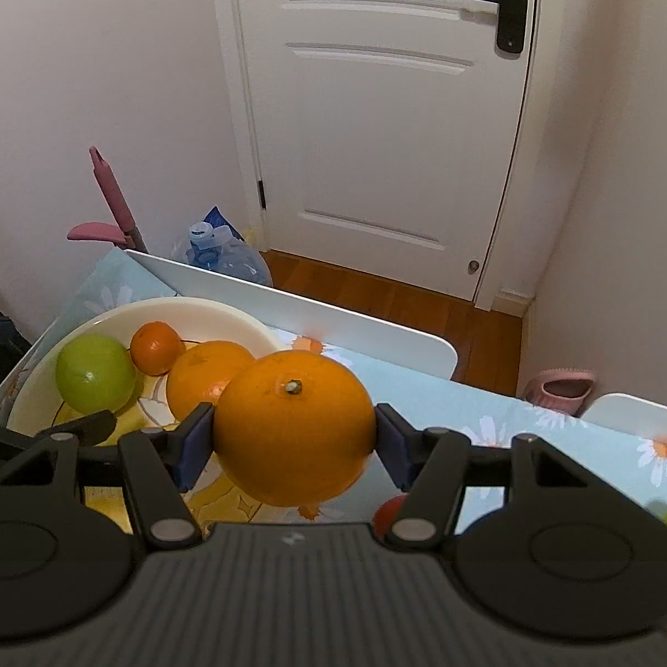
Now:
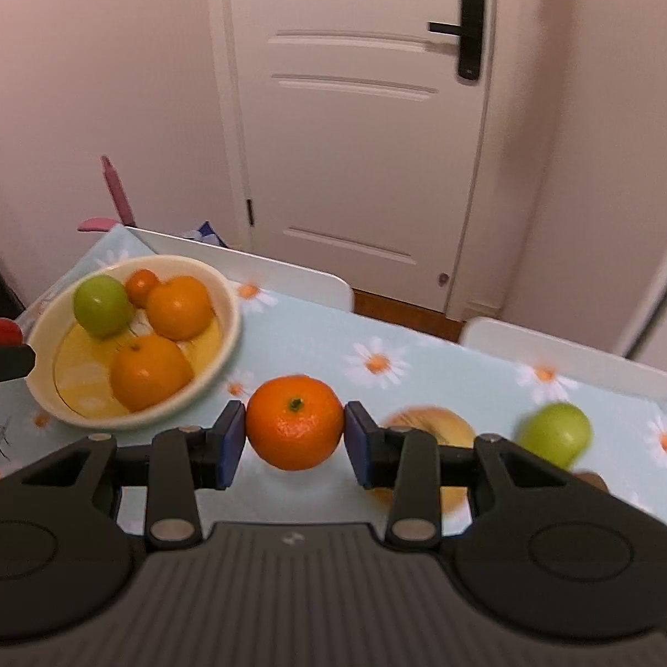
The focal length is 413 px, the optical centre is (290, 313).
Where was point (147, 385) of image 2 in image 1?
hidden
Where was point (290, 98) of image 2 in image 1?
[306, 69]
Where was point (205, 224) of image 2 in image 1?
[214, 211]
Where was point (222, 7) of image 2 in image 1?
out of view
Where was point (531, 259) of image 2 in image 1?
[574, 251]
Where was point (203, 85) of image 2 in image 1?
[207, 57]
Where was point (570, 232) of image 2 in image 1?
[635, 234]
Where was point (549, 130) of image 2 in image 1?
[594, 111]
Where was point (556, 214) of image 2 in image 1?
[610, 207]
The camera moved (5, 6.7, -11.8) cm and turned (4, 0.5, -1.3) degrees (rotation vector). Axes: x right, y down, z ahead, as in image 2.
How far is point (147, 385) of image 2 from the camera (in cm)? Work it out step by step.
In image 1: hidden, so can't triangulate
Depth by eye ≈ 27.5 cm
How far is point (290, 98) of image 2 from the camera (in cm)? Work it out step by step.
In image 1: (306, 69)
Lens distortion: too large to triangulate
Depth by eye ≈ 115.0 cm
